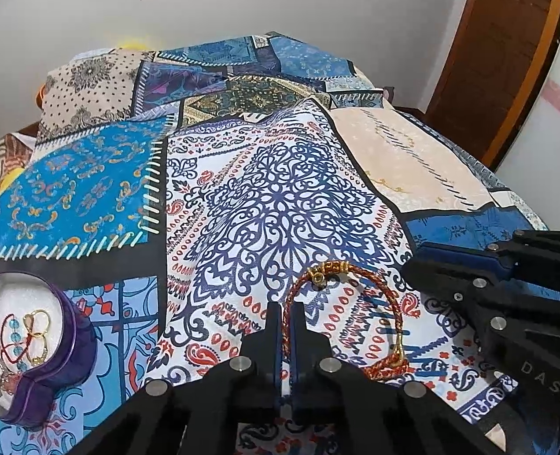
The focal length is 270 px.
**Which one's nearer, point (171, 251) or point (274, 280)?
(A) point (171, 251) (B) point (274, 280)**
B

**I'd like the distance from the camera to point (305, 323).
(A) 10.2 centimetres (B) 20.6 centimetres**
A

**Tell me whether point (374, 54) is closer to the camera than point (361, 254).
(A) Yes (B) No**
B

